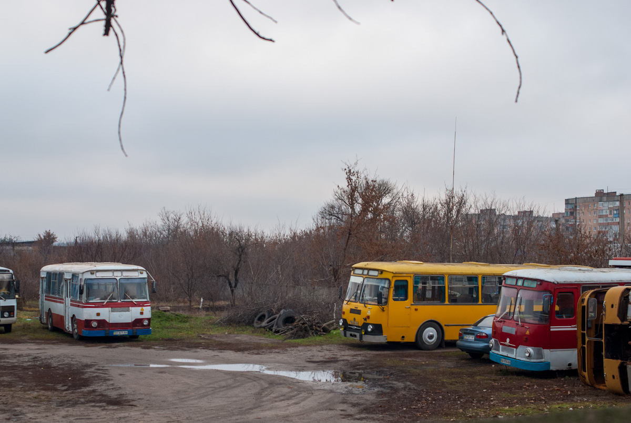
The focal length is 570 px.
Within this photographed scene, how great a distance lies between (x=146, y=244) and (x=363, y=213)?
114 ft

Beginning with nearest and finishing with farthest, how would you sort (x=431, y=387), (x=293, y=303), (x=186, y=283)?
(x=431, y=387) < (x=293, y=303) < (x=186, y=283)

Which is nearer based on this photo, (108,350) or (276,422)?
(276,422)

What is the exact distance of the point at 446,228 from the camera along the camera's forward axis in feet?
139

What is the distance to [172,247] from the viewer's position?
50.3 meters

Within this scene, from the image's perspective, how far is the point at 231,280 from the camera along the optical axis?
4059 cm

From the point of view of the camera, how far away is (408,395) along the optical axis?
1159 cm

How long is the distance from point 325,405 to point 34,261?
47.0m

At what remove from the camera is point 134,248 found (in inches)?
1939

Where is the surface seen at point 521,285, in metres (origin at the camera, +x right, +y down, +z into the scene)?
(5.25, 1.90, 14.59)

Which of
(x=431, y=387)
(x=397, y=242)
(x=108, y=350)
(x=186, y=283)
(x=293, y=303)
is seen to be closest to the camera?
(x=431, y=387)

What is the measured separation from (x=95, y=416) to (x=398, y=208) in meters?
43.9

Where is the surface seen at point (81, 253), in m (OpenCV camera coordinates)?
(-17.98, 3.22, 44.06)

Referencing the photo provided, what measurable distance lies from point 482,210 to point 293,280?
15.6 m

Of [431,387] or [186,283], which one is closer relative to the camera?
[431,387]

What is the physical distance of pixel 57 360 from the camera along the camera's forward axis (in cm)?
1630

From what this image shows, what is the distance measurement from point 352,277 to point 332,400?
31.3ft

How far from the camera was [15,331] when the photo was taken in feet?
78.9

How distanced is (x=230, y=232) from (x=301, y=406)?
3464cm

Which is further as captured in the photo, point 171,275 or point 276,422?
point 171,275

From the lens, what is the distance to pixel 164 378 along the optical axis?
44.8ft

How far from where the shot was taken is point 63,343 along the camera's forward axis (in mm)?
20422

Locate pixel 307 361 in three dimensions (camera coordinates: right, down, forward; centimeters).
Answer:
(-22, 438, 1675)
